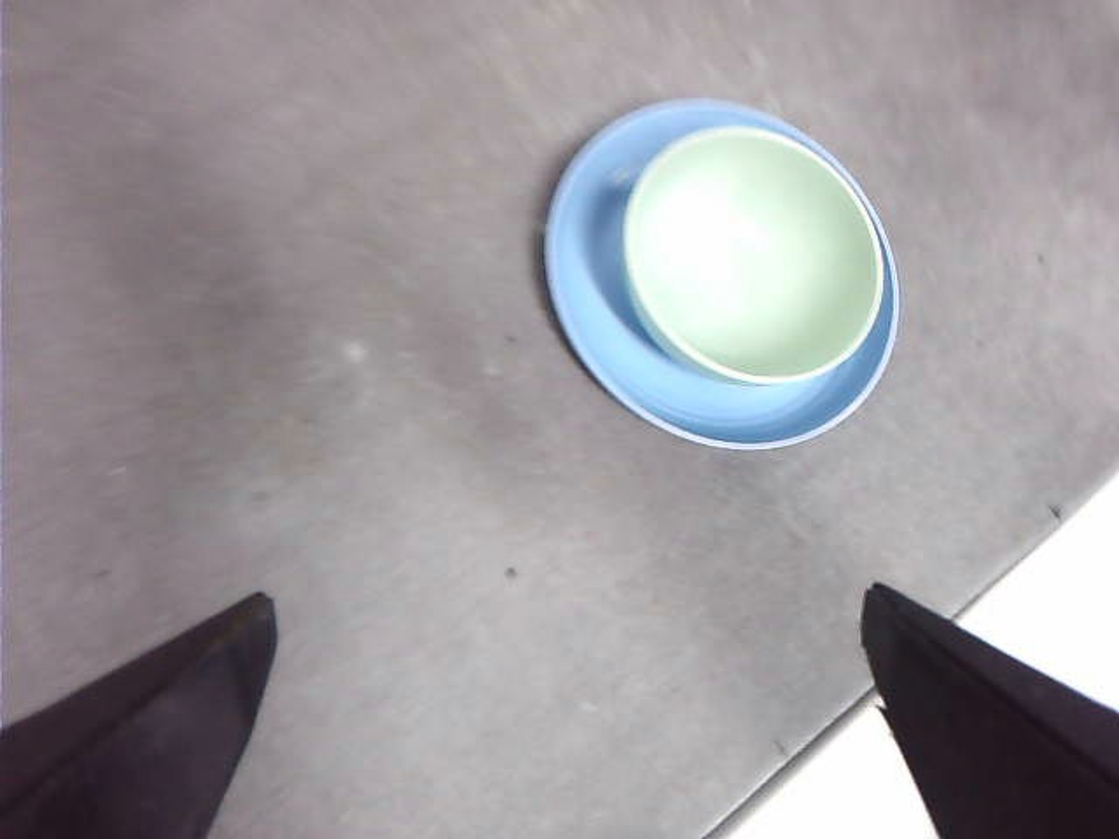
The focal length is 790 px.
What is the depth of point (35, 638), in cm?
34.4
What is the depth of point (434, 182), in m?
0.44
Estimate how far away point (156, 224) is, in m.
0.40
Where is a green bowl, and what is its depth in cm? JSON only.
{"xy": [752, 243], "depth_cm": 47.2}
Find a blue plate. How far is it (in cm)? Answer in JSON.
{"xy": [712, 411], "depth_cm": 43.1}
